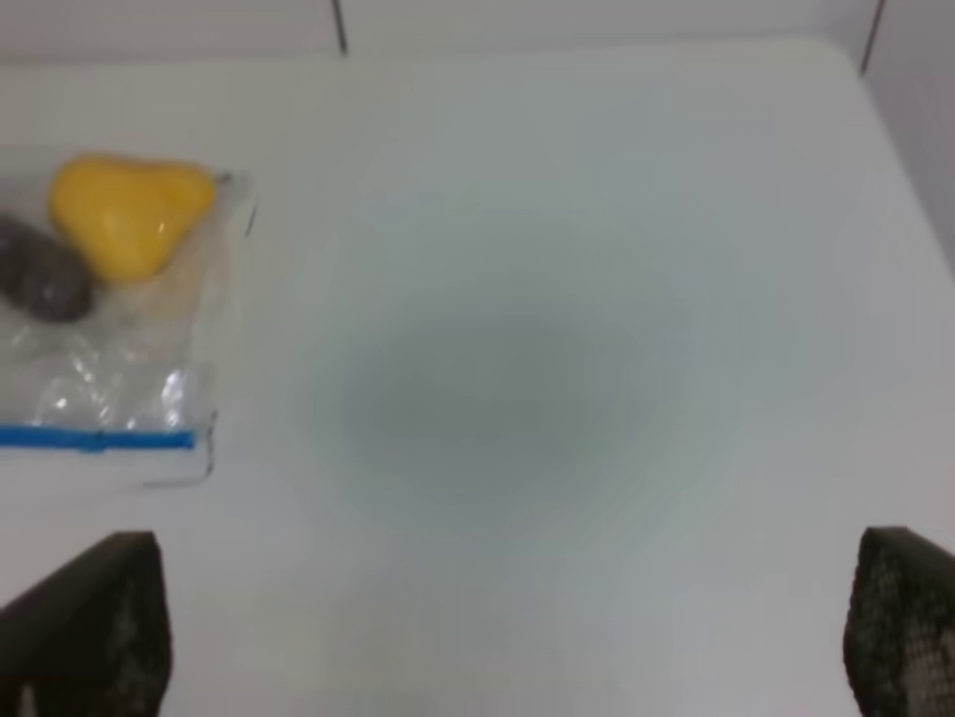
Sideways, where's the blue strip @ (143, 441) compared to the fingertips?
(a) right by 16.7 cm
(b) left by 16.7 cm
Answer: b
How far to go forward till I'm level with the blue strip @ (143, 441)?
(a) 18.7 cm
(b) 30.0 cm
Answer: b
